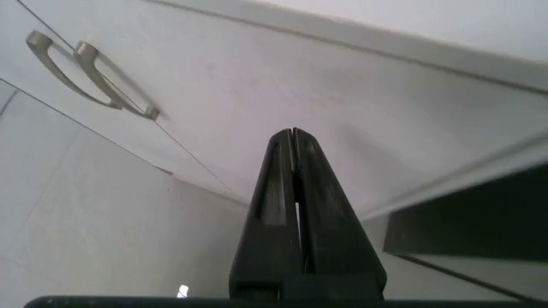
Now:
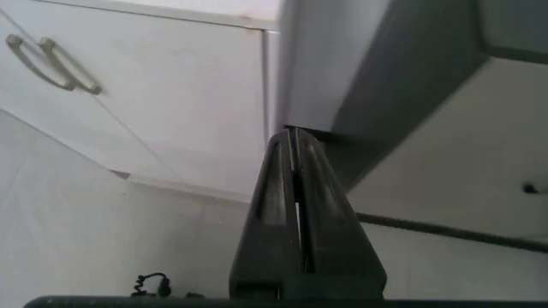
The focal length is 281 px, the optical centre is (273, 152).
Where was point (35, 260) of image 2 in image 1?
[75, 248]
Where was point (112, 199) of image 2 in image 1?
[154, 196]
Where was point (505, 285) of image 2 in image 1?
out of view
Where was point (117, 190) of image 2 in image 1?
[161, 186]
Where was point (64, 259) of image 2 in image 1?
[102, 252]
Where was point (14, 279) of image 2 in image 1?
[56, 264]
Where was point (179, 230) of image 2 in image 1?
[221, 240]
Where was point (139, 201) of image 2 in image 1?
[182, 202]
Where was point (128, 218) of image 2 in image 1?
[168, 219]
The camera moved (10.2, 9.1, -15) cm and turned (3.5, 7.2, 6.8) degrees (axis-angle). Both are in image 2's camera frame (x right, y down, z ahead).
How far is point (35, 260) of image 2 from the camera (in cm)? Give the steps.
In image 1: (75, 248)
Lens distortion: small
Without the rotation = (75, 248) rotated by (-3.5, -7.2, -6.8) degrees = (26, 307)
Parallax in y = 307 - 260 = 47 px
Pixels from centre = 307 - 152 = 155 px
Depth = (focal length × move down - pixels from centre × move ahead) / parallax = (281 × 9.1 - 155 × (-15)) / 47 = (2557.1 - (-2325)) / 47 = 4882.1 / 47 = 103.9 cm
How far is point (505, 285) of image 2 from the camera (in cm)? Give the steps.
In image 1: out of view, so can't triangulate
Depth by eye ≈ 103.5 cm
